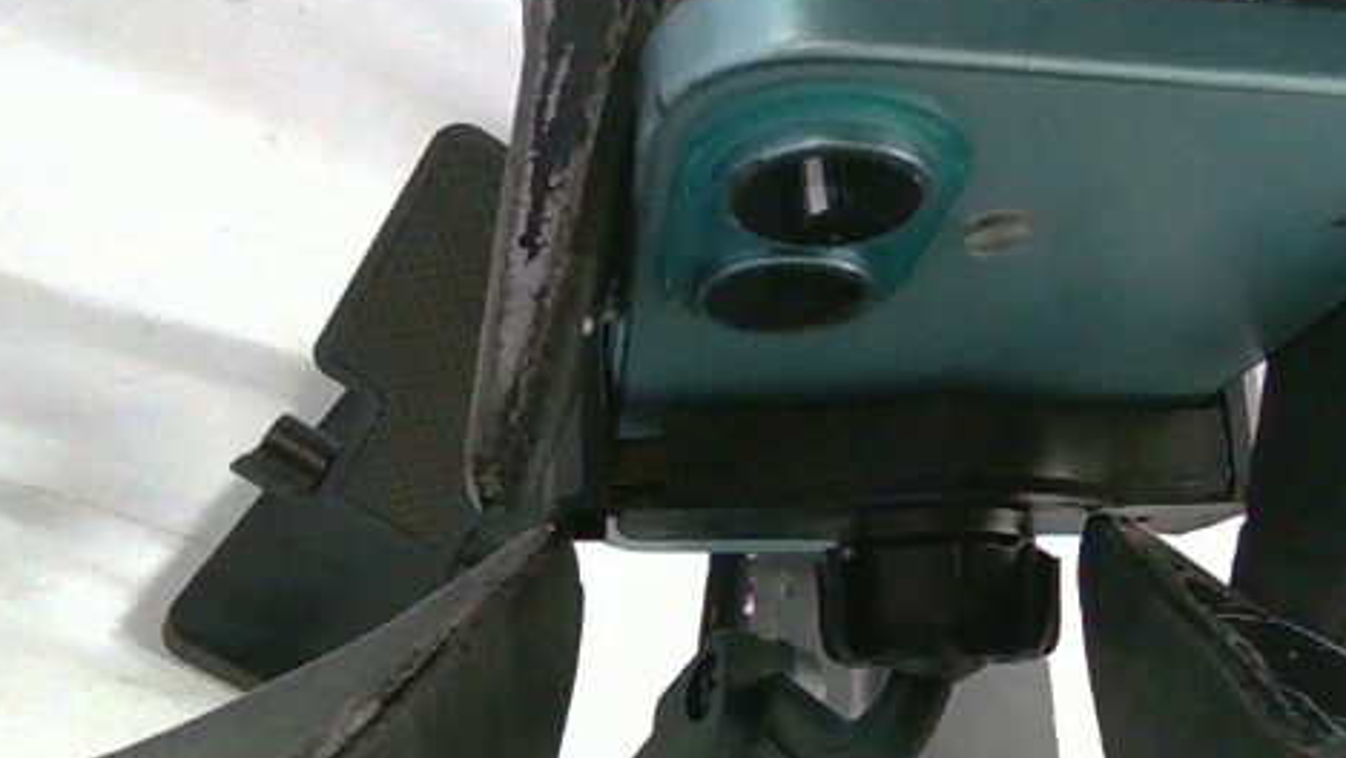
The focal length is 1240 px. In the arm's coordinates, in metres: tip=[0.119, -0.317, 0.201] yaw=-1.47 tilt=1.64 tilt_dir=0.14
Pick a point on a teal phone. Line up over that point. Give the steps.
Teal phone: at (1103, 193)
Going straight down, the gripper lands at: (730, 640)
Error right in the picture ~ -0.011 m (measured parallel to the ground, though from here the point appears right of the landing spot)
Error up in the picture ~ -0.015 m (measured parallel to the ground, though from here the point appears above the landing spot)
Picture right, in the arm's axes = (cos(yaw), sin(yaw)) = (cos(-1.47), sin(-1.47)) = (0.101, -0.995)
Picture up, in the arm's axes = (-sin(yaw), cos(yaw)) = (0.995, 0.101)
Move = error right * picture right + error up * picture up = -0.011 * (0.101, -0.995) + (-0.015) * (0.995, 0.101) = (-0.016, 0.009) m
Target = tip + move = (0.119, -0.317) + (-0.016, 0.009) = (0.103, -0.308) m
Length of the move = sqrt((-0.016)**2 + 0.009**2) = 0.018 m
Lined up already (within 0.02 m)? 0.018 < 0.02, so yes
